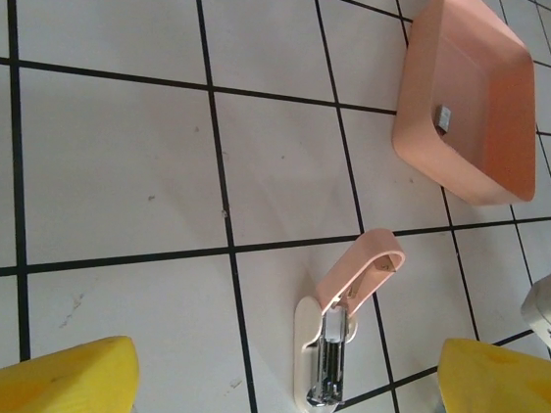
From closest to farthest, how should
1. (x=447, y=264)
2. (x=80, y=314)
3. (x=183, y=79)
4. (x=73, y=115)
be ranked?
(x=80, y=314), (x=73, y=115), (x=183, y=79), (x=447, y=264)

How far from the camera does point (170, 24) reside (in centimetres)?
23.6

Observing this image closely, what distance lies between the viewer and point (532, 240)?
37.9 centimetres

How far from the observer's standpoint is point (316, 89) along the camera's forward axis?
283 millimetres

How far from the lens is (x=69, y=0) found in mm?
210

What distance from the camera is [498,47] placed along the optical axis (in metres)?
0.381

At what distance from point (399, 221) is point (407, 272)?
0.038 meters

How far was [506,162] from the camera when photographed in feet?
1.138

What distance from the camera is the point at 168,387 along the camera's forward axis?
0.606 ft

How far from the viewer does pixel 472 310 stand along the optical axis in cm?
30.7

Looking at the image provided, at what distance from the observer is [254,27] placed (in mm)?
269

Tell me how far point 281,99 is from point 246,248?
4.23 inches

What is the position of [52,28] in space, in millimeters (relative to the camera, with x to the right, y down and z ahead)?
(-114, -91, 202)

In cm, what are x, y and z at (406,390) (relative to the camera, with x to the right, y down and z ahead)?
(8.8, 12.4, 25.4)

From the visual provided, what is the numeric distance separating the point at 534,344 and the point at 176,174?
0.344 m

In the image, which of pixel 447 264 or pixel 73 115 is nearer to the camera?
pixel 73 115

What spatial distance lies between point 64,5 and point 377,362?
0.278m

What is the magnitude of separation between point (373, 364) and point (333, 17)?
264 mm

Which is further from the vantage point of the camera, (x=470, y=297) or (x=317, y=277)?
(x=470, y=297)

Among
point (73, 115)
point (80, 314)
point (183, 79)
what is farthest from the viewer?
point (183, 79)

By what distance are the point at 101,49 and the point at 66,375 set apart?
19.1 centimetres

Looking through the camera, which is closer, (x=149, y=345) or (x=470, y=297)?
(x=149, y=345)

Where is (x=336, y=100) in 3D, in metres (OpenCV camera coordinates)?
(0.046, -0.079, 0.290)
